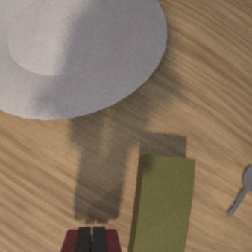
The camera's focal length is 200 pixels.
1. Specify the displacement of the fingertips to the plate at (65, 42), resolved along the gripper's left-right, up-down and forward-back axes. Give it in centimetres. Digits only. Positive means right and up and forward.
[-2.4, +14.6, +3.6]
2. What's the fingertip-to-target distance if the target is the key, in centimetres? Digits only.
13.5
